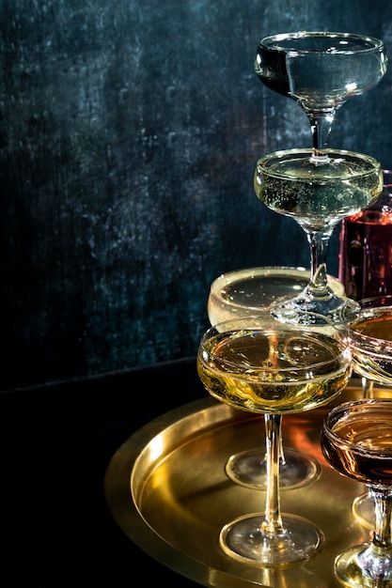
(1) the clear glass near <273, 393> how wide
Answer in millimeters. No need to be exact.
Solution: 82
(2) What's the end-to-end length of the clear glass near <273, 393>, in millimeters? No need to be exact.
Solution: 158
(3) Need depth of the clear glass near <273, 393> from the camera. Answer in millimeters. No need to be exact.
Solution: 999
